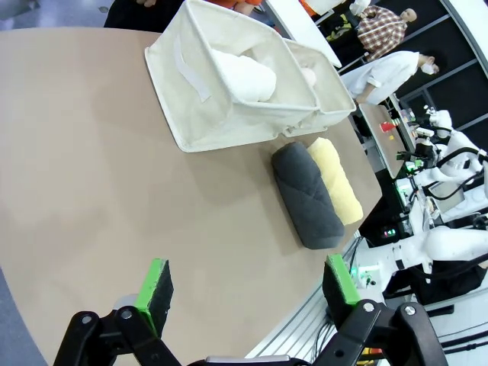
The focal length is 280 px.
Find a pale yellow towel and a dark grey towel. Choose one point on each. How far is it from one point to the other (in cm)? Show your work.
Pale yellow towel: at (335, 179), depth ~ 63.9 cm
Dark grey towel: at (306, 194), depth ~ 51.3 cm
Offset across the image ~ 10.5 cm
Depth offset = 63.9 - 51.3 = 12.6 cm
Straight-line distance = sqrt(offset across the image**2 + depth offset**2) = sqrt(10.5**2 + 12.6**2) = 16.4 cm
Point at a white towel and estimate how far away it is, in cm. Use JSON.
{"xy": [248, 76], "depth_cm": 49.8}
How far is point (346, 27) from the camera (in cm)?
377.5
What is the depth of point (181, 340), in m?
0.31
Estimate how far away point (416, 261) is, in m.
0.84
